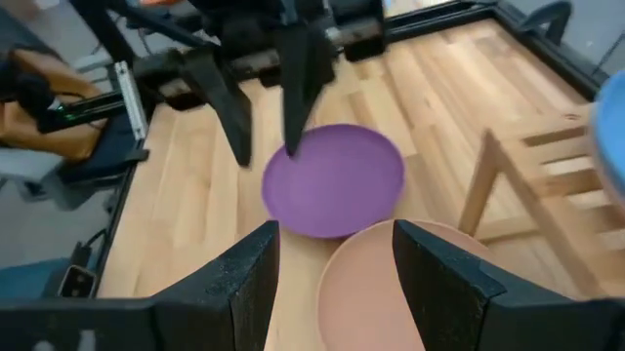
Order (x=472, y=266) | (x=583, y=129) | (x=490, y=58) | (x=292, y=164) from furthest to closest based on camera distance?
(x=490, y=58), (x=292, y=164), (x=583, y=129), (x=472, y=266)

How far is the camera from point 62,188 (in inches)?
38.69

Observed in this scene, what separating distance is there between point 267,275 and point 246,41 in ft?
0.61

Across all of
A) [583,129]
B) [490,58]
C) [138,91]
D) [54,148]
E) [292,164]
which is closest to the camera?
[583,129]

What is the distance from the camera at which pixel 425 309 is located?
8.3 cm

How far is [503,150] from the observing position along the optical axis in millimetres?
230

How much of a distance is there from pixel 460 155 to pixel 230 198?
0.34 m

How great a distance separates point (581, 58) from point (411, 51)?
10.60 inches

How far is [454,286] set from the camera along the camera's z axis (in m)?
0.07

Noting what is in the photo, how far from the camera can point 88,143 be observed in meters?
1.10

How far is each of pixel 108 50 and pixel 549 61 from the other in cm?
77.9

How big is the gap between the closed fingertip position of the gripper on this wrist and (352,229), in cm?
28.6

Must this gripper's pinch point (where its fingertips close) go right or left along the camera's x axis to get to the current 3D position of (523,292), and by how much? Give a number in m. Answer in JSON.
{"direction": "right", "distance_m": 0.030}

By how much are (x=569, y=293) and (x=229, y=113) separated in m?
0.36

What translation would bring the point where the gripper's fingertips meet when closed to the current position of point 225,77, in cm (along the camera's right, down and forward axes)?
(-7.0, -8.9, 10.9)

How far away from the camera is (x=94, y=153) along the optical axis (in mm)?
1101

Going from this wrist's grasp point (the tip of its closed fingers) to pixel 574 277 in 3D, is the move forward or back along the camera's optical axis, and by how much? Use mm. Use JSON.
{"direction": "forward", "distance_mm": 71}

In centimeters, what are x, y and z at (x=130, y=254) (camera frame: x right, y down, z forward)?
(-25.7, 10.9, 44.7)

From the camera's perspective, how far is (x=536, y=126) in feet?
0.77

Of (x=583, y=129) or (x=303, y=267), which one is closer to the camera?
(x=583, y=129)

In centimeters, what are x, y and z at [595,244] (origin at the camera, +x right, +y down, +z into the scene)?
(16.0, 3.7, 17.5)

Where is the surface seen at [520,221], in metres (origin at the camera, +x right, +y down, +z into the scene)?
(0.242, 0.050, 0.361)

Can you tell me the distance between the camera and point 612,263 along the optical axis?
167 millimetres

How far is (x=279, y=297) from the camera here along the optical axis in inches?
14.41

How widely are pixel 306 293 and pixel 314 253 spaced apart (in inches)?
1.97

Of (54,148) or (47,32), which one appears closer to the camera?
(54,148)

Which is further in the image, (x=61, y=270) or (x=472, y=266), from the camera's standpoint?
(x=61, y=270)
